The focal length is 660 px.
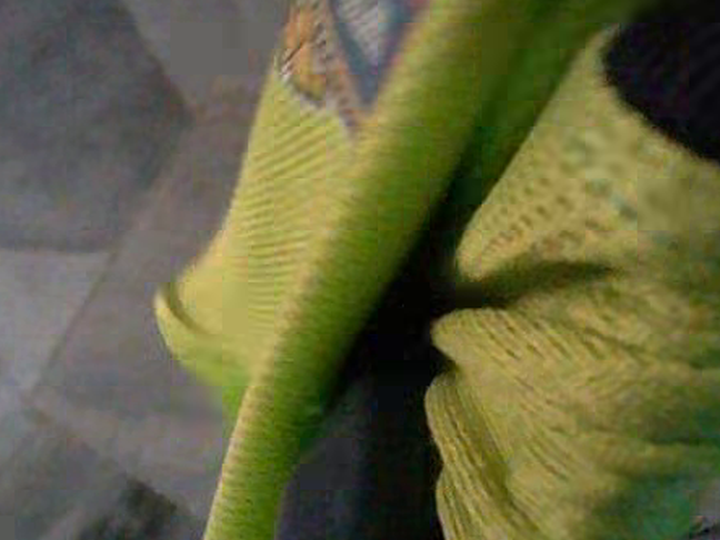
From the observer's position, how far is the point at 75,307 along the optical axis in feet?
2.264

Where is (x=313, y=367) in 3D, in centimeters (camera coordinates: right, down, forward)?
(-0.5, 1.1, 7.2)

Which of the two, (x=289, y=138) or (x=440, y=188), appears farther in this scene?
(x=289, y=138)

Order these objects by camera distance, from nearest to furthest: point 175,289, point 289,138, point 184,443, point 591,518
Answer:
point 591,518 → point 289,138 → point 175,289 → point 184,443

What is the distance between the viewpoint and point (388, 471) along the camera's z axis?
0.199ft

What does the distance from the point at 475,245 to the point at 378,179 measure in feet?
0.036

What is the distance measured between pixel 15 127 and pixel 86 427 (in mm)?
337

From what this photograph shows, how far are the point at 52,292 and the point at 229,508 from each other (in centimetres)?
67.6

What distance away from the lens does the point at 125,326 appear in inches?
27.18

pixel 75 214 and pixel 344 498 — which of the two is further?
pixel 75 214

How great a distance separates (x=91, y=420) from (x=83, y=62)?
0.404m

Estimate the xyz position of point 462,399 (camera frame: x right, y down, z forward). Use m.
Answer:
(0.010, 0.012, 0.061)

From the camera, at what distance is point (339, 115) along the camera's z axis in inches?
2.92

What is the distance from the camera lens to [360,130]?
0.070 metres

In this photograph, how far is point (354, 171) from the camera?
0.063 meters

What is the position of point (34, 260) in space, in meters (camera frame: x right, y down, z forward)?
(-0.340, -0.010, 0.698)

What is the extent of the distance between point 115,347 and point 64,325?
5.8cm

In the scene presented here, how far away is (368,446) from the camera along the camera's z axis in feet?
0.205

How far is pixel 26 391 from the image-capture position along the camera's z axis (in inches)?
26.07

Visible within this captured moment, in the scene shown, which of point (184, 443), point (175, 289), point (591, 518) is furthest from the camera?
point (184, 443)

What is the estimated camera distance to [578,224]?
5.4 cm

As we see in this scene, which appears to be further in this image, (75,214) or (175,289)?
(75,214)

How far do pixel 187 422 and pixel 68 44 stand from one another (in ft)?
1.485
